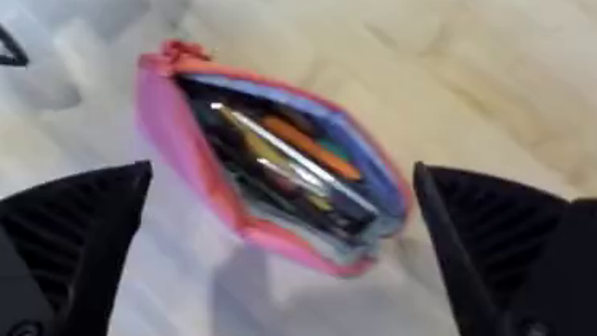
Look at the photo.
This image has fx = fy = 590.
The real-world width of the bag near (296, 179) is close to 0.101 m.
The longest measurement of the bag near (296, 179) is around 0.211 m.
